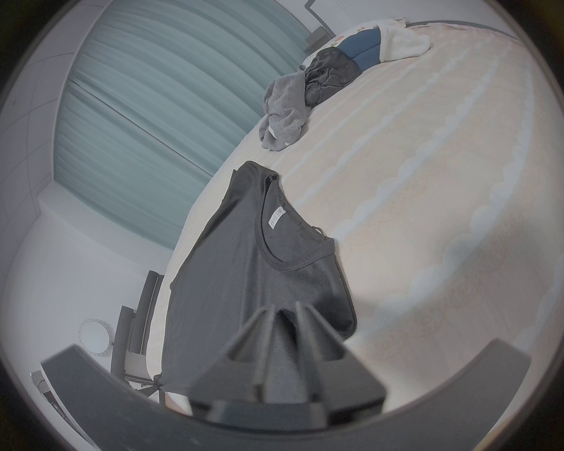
Operator: Check if point [240, 262] is closer to camera than point [265, 268]. Yes or no?
Robot: No.
Operator: Say the depth of point [375, 97]. Tell me briefly.
Robot: The camera is 17.9 centimetres from point [375, 97].
Operator: What's the camera's distance to point [189, 145]? Tell me briefly.
Robot: Looks like 129.9 centimetres.
Operator: distance camera point [205, 125]
Tell me briefly.
Robot: It's roughly 120.1 centimetres from the lens.
Operator: Distance of point [393, 277] from the lens? Tell me briefly.
Robot: I'd estimate 8.6 centimetres.
